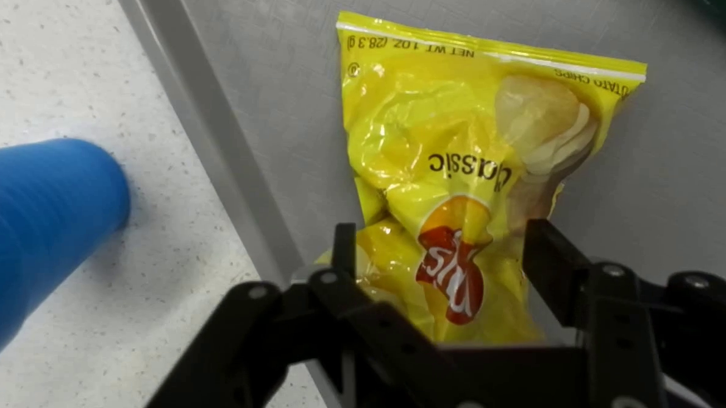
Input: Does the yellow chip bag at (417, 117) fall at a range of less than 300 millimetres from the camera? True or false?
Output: True.
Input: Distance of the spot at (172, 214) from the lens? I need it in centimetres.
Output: 24.8 centimetres.
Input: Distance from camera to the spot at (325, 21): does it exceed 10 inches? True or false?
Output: False.
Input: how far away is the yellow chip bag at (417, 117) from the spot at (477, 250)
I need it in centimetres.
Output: 5.7 centimetres.
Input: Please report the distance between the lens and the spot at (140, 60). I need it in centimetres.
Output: 21.9 centimetres.
